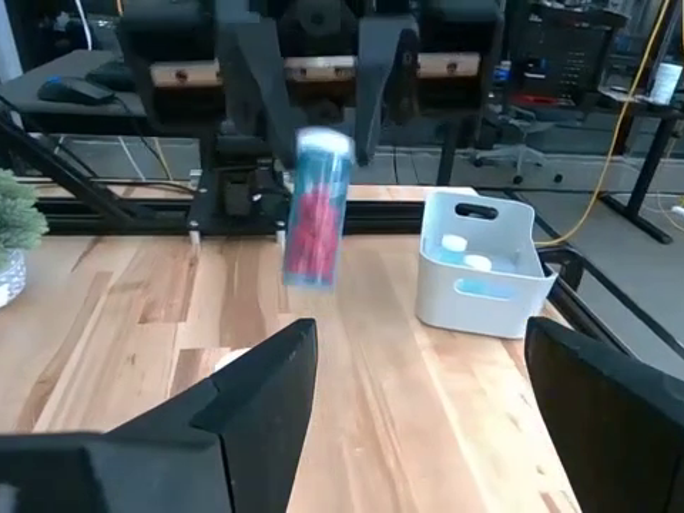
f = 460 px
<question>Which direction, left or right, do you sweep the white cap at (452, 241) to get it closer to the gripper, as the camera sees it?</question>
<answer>left</answer>
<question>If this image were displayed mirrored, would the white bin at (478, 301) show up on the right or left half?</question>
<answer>left</answer>
